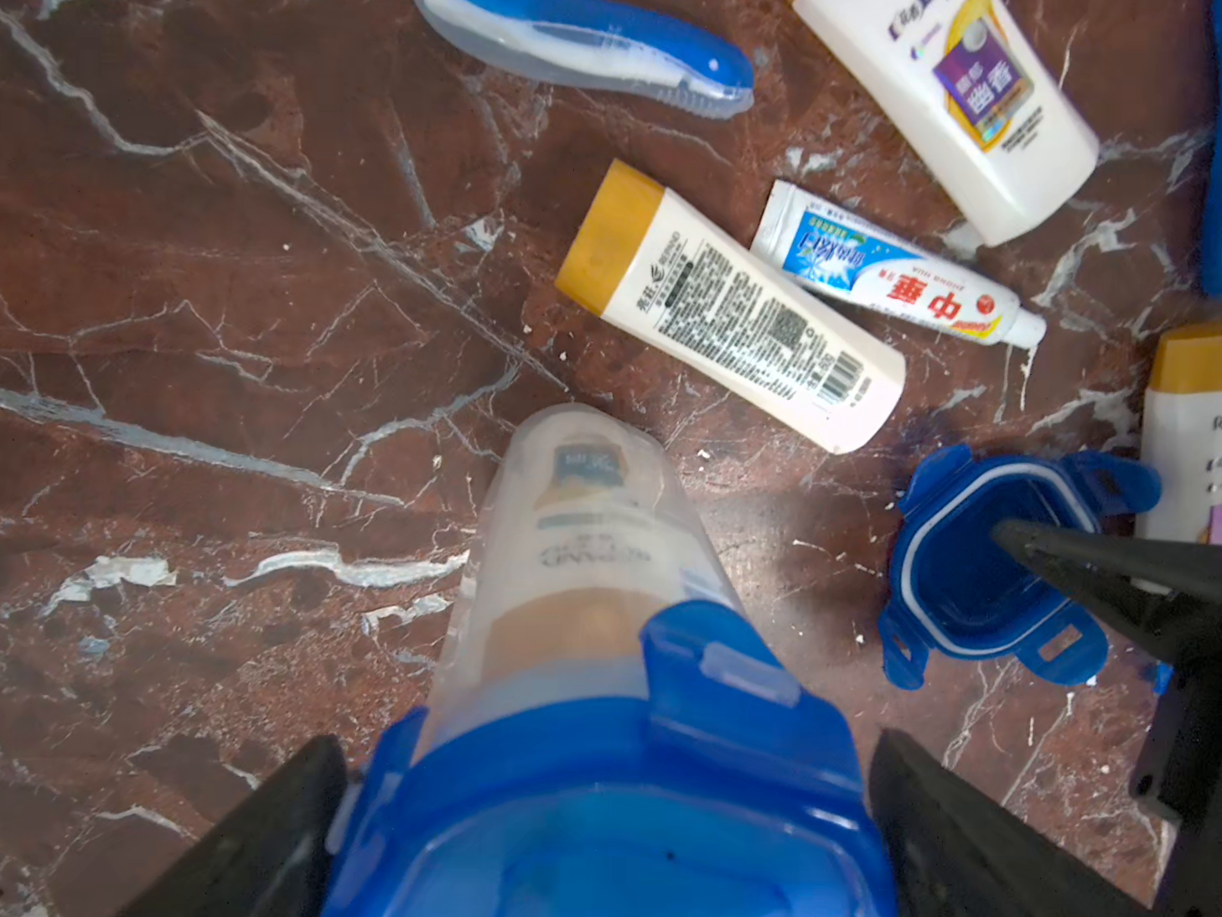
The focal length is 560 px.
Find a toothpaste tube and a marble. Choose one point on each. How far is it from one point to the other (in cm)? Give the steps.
Toothpaste tube: at (855, 263), depth ≈ 19.3 cm
Marble: at (195, 329), depth ≈ 19.5 cm
Gap across the image ≈ 22.8 cm
Depth gap = 19.5 - 19.3 = 0.2 cm
Straight-line distance = sqrt(gap across the image^2 + depth gap^2) = sqrt(22.8^2 + 0.2^2) = 22.8 cm
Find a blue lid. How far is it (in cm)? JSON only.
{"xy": [972, 605], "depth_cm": 24.4}
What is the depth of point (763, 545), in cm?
23.2
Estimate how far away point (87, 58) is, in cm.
17.1
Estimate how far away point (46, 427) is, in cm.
20.1
